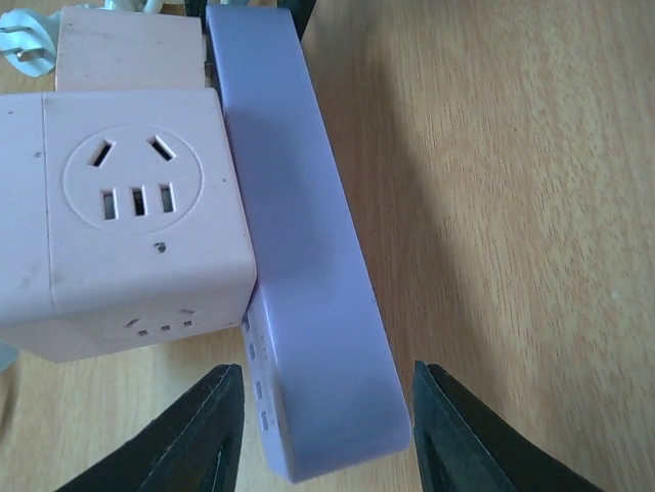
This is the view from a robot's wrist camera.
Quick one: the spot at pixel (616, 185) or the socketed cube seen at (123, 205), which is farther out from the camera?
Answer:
The spot at pixel (616, 185), by depth.
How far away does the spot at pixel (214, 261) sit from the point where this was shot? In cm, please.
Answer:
Roughly 9.0 centimetres.
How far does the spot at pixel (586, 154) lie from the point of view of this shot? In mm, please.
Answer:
It's about 141 millimetres away.
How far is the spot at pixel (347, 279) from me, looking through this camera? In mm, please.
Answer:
Approximately 105 millimetres.
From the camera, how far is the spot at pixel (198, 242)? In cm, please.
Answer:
That's 9.1 centimetres.
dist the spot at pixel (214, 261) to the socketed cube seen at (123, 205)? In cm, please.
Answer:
They're about 2.4 centimetres apart.
